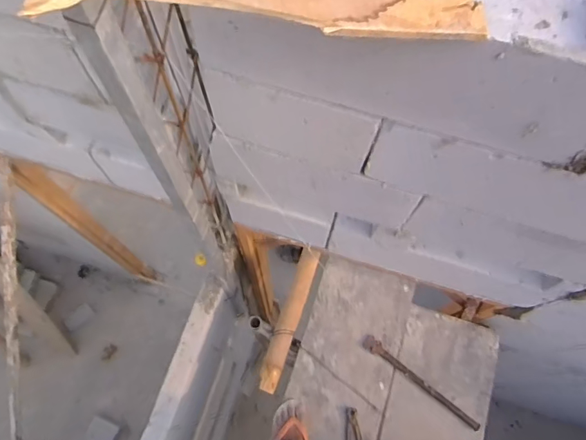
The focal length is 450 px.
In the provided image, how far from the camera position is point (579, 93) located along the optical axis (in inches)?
22.03

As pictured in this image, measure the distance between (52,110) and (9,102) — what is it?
104mm

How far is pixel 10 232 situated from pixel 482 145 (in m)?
1.906

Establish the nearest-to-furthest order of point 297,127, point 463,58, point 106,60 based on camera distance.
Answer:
point 106,60 < point 463,58 < point 297,127

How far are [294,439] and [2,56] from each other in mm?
1247

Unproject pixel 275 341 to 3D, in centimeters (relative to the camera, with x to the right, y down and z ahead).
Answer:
(-5.8, 41.4, 153.8)

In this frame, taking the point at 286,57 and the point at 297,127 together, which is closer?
the point at 286,57

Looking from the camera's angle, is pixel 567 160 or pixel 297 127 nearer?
pixel 567 160

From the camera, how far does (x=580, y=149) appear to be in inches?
25.27

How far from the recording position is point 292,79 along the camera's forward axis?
2.294 ft

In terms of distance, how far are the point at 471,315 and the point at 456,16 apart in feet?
4.272

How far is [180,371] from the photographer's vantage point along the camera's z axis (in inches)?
62.52

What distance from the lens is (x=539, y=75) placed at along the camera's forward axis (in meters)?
0.549

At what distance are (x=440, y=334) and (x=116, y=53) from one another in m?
1.381

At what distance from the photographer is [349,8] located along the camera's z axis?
1.615 ft

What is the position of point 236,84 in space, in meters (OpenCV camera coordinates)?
(-0.095, -0.227, 0.753)

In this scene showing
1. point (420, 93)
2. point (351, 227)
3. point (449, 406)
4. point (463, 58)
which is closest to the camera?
point (463, 58)

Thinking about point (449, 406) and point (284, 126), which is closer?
point (284, 126)

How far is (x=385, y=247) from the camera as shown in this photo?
1.234 metres

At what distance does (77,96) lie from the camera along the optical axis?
101.0 cm

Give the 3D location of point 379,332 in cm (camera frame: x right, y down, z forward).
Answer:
(29.3, 37.9, 153.1)

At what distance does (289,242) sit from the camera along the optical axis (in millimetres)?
1472

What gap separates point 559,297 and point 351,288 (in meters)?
0.630
